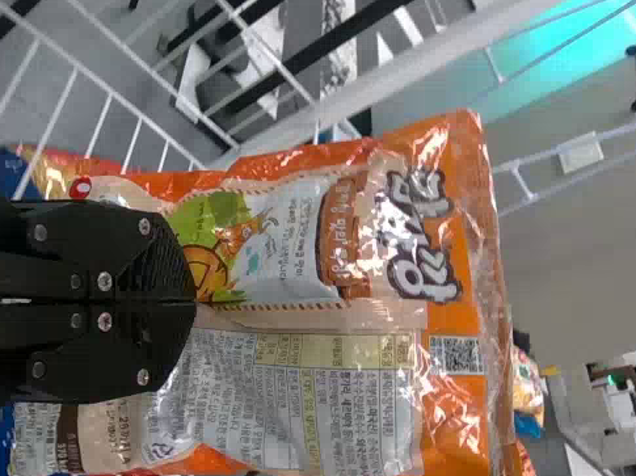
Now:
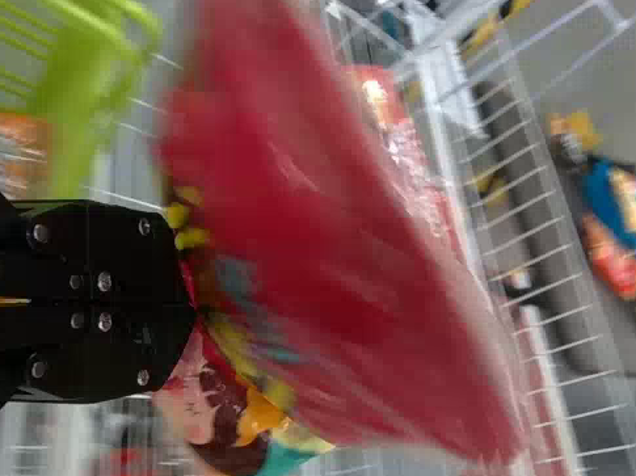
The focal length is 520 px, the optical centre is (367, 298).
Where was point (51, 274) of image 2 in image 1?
on the gripper
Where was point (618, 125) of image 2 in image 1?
[516, 289]
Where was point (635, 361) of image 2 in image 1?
out of view
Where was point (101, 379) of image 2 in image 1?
on the gripper
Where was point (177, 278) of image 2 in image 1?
moved
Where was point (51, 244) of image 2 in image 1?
on the gripper
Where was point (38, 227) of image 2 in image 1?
on the gripper
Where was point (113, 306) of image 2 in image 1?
on the gripper
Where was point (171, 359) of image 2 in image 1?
on the gripper
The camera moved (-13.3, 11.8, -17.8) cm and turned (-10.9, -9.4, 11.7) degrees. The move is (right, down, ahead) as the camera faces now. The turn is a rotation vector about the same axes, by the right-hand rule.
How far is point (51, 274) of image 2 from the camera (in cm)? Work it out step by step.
In image 1: it moves with the camera, so can't triangulate
Estimated depth ≈ 11.5 cm
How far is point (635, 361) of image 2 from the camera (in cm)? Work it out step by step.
In image 1: out of view, so can't triangulate
Estimated depth ≈ 126.3 cm
